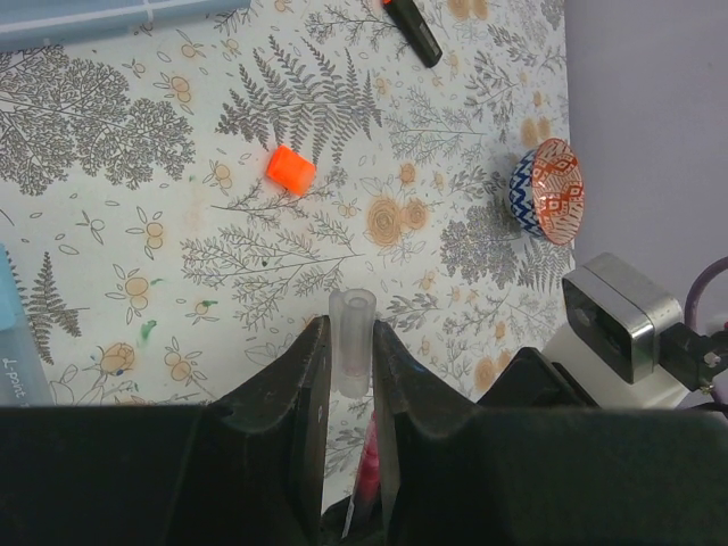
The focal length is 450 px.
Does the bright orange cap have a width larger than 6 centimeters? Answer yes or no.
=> No
